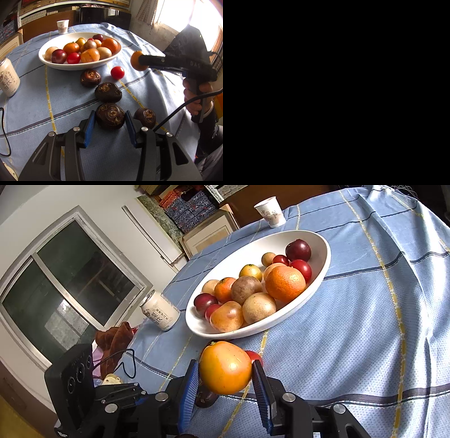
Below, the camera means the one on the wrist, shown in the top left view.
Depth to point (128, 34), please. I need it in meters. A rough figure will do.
about 0.46 m
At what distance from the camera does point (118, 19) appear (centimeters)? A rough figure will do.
about 110 cm
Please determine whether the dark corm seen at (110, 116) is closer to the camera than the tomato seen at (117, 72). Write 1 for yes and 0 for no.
1
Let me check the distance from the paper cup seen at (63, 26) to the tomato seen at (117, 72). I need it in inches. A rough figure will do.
about 17 in
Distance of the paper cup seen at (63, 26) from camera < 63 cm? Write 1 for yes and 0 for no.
1
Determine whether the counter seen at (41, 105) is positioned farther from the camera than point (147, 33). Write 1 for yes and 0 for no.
0
